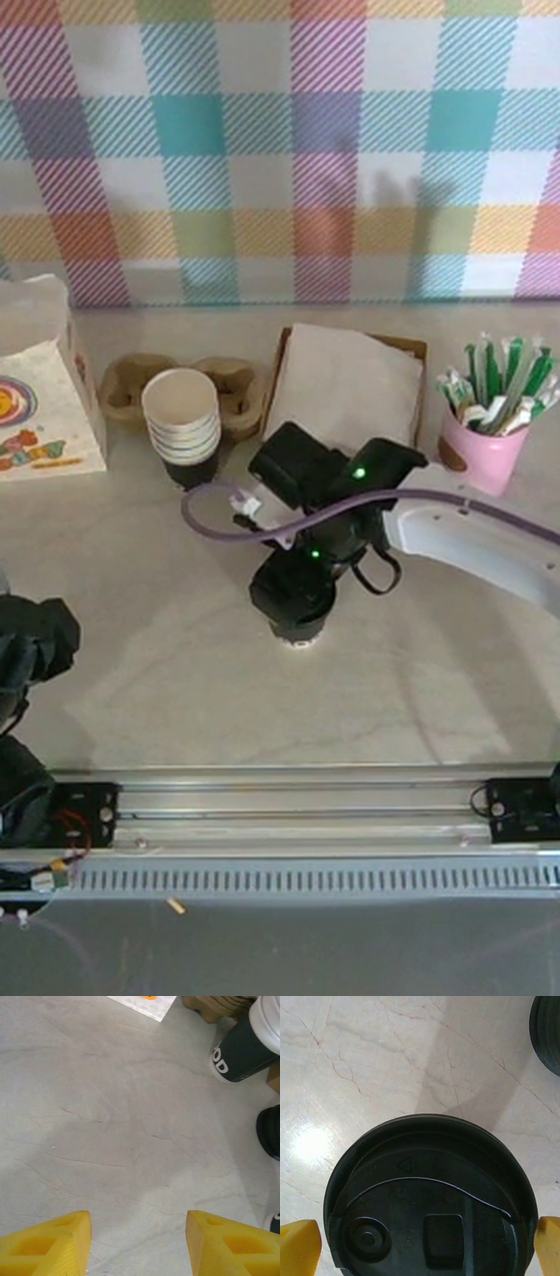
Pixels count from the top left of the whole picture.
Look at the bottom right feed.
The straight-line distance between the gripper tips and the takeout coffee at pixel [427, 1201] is 14 millimetres.
